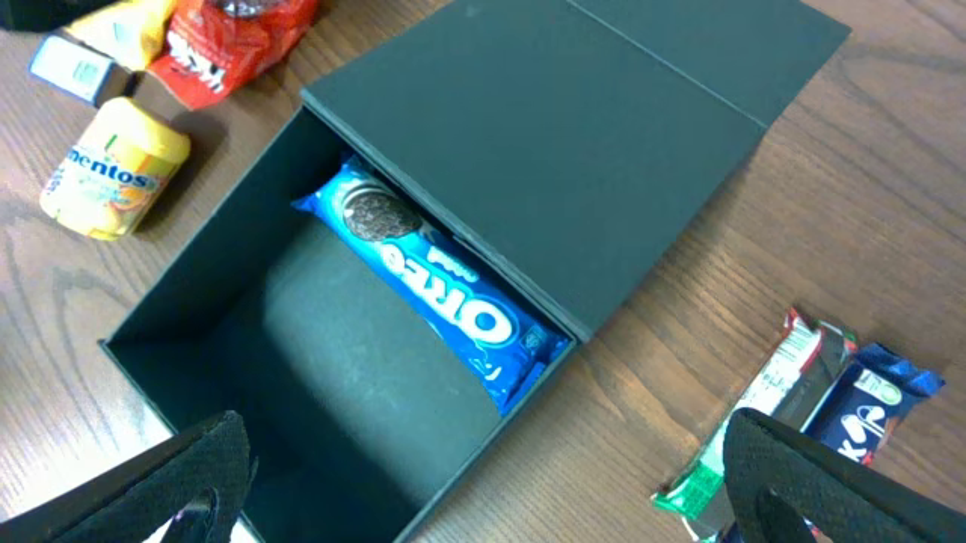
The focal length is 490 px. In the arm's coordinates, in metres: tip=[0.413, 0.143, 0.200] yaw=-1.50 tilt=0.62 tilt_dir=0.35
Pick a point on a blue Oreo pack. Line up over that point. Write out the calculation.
Blue Oreo pack: at (504, 344)
Going straight down, the gripper lands at: (535, 393)
Offset right in the image ≈ -0.019 m
Offset up in the image ≈ 0.022 m
Image right, in the arm's axes = (cos(yaw), sin(yaw)) = (cos(-1.50), sin(-1.50)) = (0.071, -0.997)
Image up, in the arm's axes = (-sin(yaw), cos(yaw)) = (0.997, 0.071)
Move = offset right * image right + offset up * image up = -0.019 * (0.071, -0.997) + 0.022 * (0.997, 0.071) = (0.021, 0.021) m
New position = tip + move = (0.413, 0.143) + (0.021, 0.021) = (0.434, 0.164) m
Distance to move = sqrt(0.021^2 + 0.021^2) = 0.030 m
Already lined up (within 0.02 m)? 0.030 >= 0.02, so no
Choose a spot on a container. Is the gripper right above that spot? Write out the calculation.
Container: at (126, 157)
Going straight down, the gripper lands at: (535, 393)
Offset right in the image ≈ -0.272 m
Offset up in the image ≈ 0.145 m
Image right, in the arm's axes = (cos(yaw), sin(yaw)) = (cos(-1.50), sin(-1.50)) = (0.071, -0.997)
Image up, in the arm's axes = (-sin(yaw), cos(yaw)) = (0.997, 0.071)
Move = offset right * image right + offset up * image up = -0.272 * (0.071, -0.997) + 0.145 * (0.997, 0.071) = (0.125, 0.281) m
New position = tip + move = (0.413, 0.143) + (0.125, 0.281) = (0.538, 0.424) m
Distance to move = sqrt(0.125^2 + 0.281^2) = 0.308 m
Lined up (within 0.02 m)? 0.308 >= 0.02, so no
